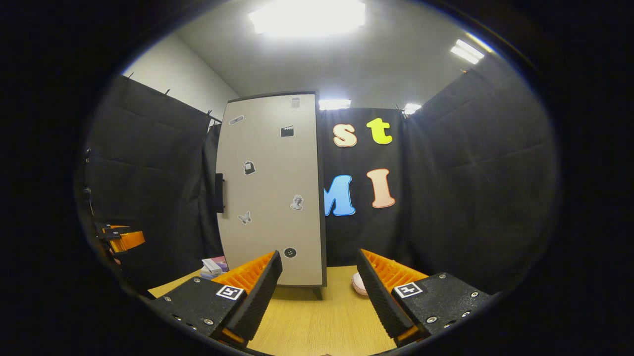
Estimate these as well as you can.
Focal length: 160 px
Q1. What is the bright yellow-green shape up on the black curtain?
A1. a letter t

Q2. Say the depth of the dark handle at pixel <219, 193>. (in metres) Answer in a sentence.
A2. The range from the camera to the dark handle at pixel <219, 193> is 0.323 m.

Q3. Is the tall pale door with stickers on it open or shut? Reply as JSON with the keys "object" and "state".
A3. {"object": "door", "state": "shut"}

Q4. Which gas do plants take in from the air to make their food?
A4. carbon dioxide

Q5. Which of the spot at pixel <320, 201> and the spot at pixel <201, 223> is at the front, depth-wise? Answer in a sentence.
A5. The spot at pixel <320, 201> and the spot at pixel <201, 223> differ in depth, and the closer of them is the spot at pixel <320, 201>.

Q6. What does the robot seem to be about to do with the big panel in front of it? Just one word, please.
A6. Opening

